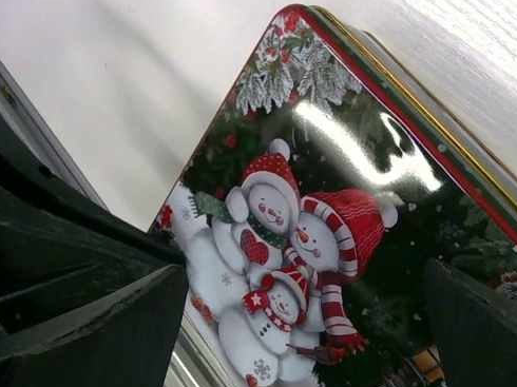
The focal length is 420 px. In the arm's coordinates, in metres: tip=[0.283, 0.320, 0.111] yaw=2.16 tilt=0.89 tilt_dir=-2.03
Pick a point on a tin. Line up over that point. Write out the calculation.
Tin: at (330, 178)
Spot straight below the gripper: (342, 256)
Offset right in the picture ≈ -0.005 m
Offset up in the picture ≈ 0.032 m
Picture right, in the arm's axes = (cos(yaw), sin(yaw)) = (cos(2.16), sin(2.16)) = (-0.556, 0.831)
Picture up, in the arm's axes = (-sin(yaw), cos(yaw)) = (-0.831, -0.556)
Move = offset right * picture right + offset up * picture up = -0.005 * (-0.556, 0.831) + 0.032 * (-0.831, -0.556) = (-0.024, -0.022) m
Goal = tip + move = (0.283, 0.320) + (-0.024, -0.022) = (0.259, 0.298) m
Length of the move = sqrt((-0.024)^2 + (-0.022)^2) = 0.033 m
Lined up before the move (within 0.02 m)? 0.033 >= 0.02, so no
